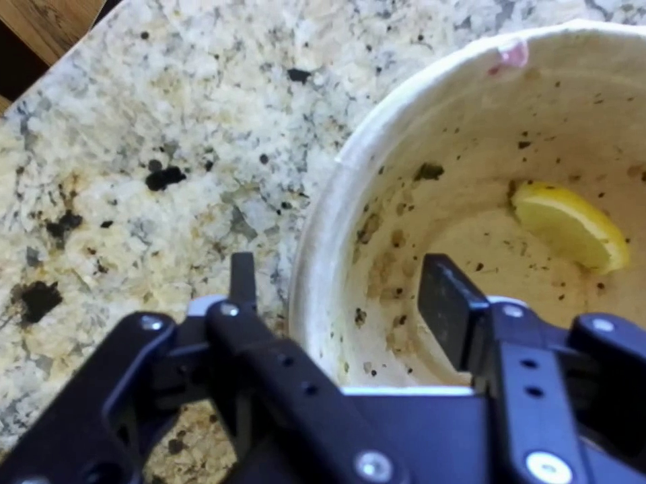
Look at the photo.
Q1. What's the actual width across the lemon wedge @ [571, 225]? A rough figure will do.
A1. 3 cm

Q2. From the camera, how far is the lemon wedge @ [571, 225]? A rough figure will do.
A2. 21 cm

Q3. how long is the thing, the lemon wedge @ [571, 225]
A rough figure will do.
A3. 6 cm

